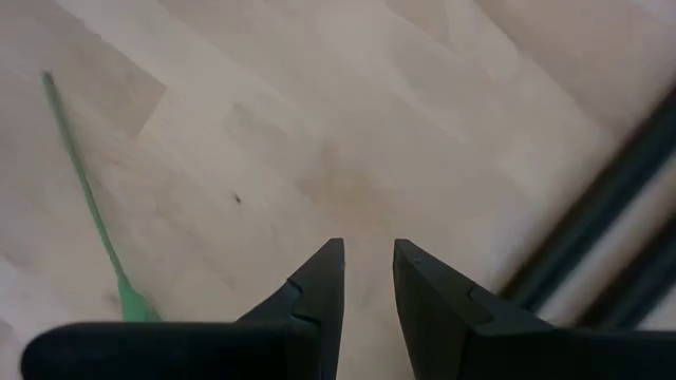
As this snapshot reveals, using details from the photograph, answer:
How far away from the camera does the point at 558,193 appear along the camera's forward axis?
23.2 centimetres

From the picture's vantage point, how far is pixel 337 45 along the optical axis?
0.788 feet

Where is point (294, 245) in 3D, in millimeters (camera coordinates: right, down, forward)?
(-33, 39, 250)

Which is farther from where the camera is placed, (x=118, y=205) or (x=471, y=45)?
(x=118, y=205)

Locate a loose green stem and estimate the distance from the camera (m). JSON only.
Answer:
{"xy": [90, 201], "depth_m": 0.263}

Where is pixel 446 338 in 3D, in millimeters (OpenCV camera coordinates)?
(21, 29, 66)

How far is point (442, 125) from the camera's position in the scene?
0.237 meters

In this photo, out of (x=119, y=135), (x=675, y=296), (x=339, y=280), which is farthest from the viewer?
(x=119, y=135)

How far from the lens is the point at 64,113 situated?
0.261 m

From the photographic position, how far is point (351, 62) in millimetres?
240

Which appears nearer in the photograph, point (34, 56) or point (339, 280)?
point (339, 280)

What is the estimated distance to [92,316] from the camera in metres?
0.268

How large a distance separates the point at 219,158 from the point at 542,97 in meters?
0.232

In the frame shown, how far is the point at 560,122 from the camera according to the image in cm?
22.9

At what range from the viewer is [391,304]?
0.806ft

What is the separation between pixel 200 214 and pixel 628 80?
0.313m

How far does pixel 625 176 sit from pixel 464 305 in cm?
21.7

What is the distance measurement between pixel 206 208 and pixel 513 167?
0.731 ft
